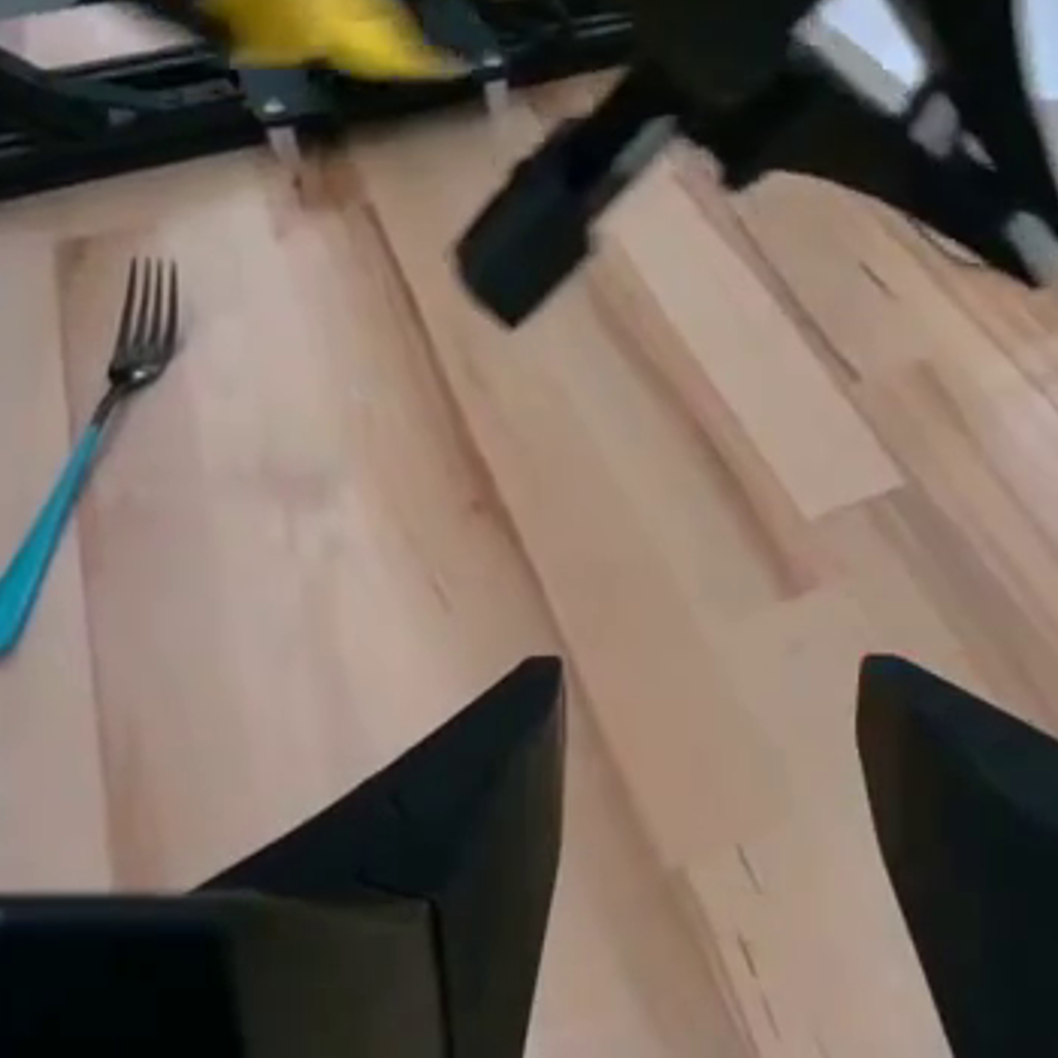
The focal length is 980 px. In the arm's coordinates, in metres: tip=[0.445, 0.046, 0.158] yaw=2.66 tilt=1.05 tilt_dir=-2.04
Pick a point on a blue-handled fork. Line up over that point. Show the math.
Blue-handled fork: at (146, 331)
Where the gripper would land: (689, 1034)
Offset right in the picture ≈ -0.209 m
Offset up in the picture ≈ 0.253 m
Picture right, in the arm's axes = (cos(yaw), sin(yaw)) = (cos(2.66), sin(2.66)) = (-0.886, 0.463)
Picture up, in the arm's axes = (-sin(yaw), cos(yaw)) = (-0.463, -0.886)
Move = offset right · picture right + offset up · picture up = -0.209 · (-0.886, 0.463) + 0.253 · (-0.463, -0.886) = (0.068, -0.321) m
Goal = tip + move = (0.445, 0.046) + (0.068, -0.321) = (0.513, -0.275) m
Distance to move = √(0.068² + (-0.321)²) = 0.328 m
Lined up already (within 0.02 m)? 0.328 ≥ 0.02, so no
